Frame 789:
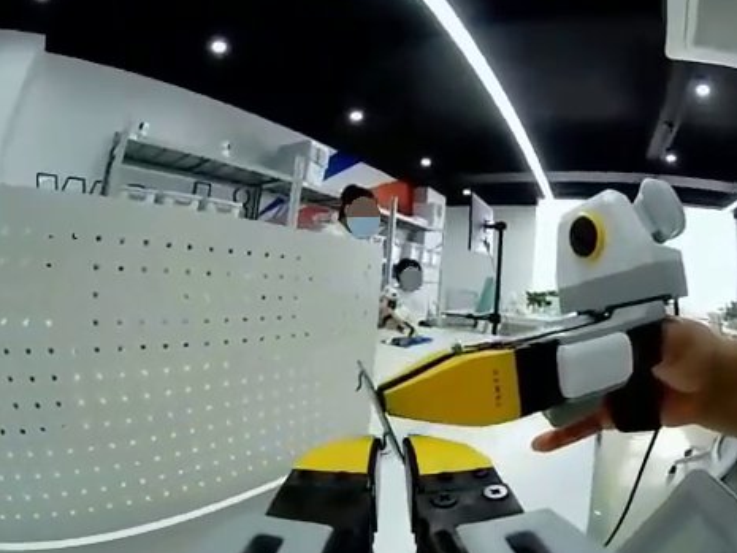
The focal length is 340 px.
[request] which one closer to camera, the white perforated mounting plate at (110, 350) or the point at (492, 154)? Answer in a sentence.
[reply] Between the white perforated mounting plate at (110, 350) and the point at (492, 154), the one more in the foreground is the white perforated mounting plate at (110, 350).
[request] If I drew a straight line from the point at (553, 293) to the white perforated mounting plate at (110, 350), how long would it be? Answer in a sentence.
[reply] distance from the point at (553, 293) to the white perforated mounting plate at (110, 350) is roughly 4.11 m
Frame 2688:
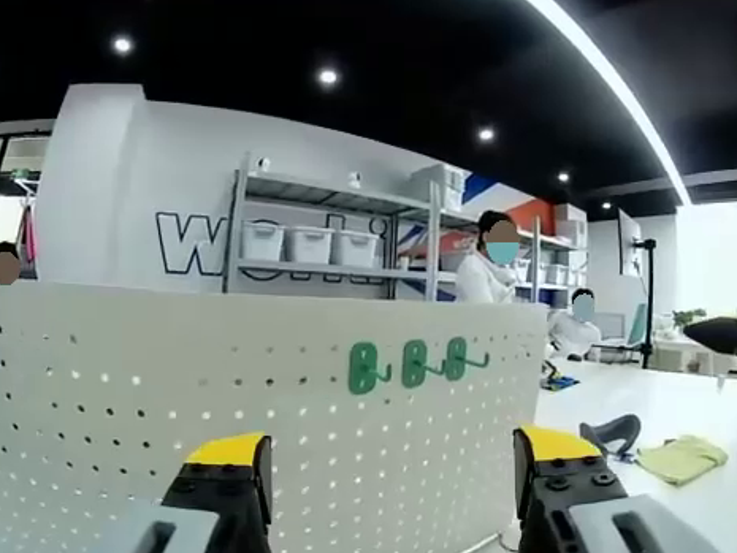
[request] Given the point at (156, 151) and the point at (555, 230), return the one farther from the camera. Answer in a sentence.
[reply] Of the two, the point at (156, 151) and the point at (555, 230), the farther is the point at (555, 230).
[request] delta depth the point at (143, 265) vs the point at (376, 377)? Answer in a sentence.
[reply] Along the viewing axis, the point at (143, 265) lies beyond the point at (376, 377) by 1.83 m.
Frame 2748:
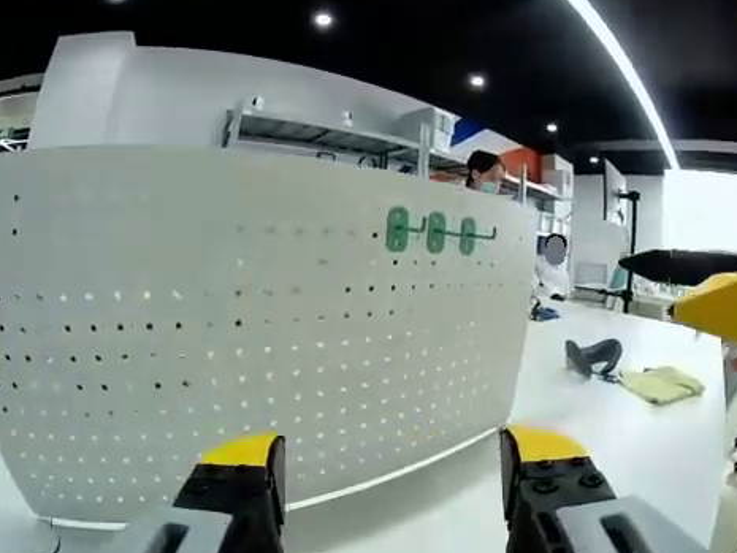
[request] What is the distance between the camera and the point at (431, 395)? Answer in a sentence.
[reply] Measured from the camera, the point at (431, 395) is 0.39 m away.
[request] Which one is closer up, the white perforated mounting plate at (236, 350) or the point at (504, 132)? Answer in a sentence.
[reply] The nearer to the camera, of the white perforated mounting plate at (236, 350) and the point at (504, 132), is the white perforated mounting plate at (236, 350).
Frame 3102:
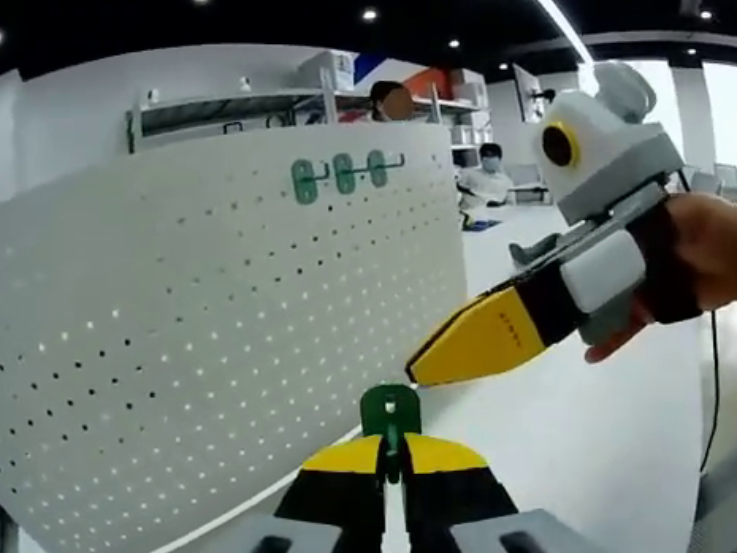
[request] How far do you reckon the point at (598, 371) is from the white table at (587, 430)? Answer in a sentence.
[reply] The 3D distance between the point at (598, 371) and the white table at (587, 430) comes to 0.13 m.
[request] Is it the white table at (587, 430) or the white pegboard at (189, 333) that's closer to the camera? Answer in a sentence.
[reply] Comparing the white table at (587, 430) and the white pegboard at (189, 333), the smaller distance from the camera belongs to the white pegboard.
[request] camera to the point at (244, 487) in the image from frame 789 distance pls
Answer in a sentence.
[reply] Seen from the camera, the point at (244, 487) in the image from frame 789 lies at a depth of 0.37 m.
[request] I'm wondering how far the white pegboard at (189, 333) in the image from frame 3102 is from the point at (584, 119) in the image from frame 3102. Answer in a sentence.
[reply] The 3D distance between the point at (584, 119) in the image from frame 3102 and the white pegboard at (189, 333) in the image from frame 3102 comes to 0.32 m.
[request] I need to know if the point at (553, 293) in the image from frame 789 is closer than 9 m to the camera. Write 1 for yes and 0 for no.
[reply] 1
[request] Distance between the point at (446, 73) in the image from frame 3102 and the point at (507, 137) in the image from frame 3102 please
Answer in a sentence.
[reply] Between the point at (446, 73) in the image from frame 3102 and the point at (507, 137) in the image from frame 3102, the distance is 1.51 m.
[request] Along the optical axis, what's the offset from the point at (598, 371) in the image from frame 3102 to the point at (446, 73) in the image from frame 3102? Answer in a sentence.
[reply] Seen from the camera, the point at (446, 73) in the image from frame 3102 lies further off than the point at (598, 371) in the image from frame 3102 by about 3.97 m.
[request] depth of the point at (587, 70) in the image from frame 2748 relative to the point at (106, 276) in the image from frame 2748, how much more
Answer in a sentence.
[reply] With the point at (106, 276) in the image from frame 2748 set to zero depth, the point at (587, 70) in the image from frame 2748 sits at 2.16 m.
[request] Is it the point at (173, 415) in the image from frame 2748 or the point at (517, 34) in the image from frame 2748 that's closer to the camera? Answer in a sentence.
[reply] Between the point at (173, 415) in the image from frame 2748 and the point at (517, 34) in the image from frame 2748, the lens is nearest to the point at (173, 415) in the image from frame 2748.
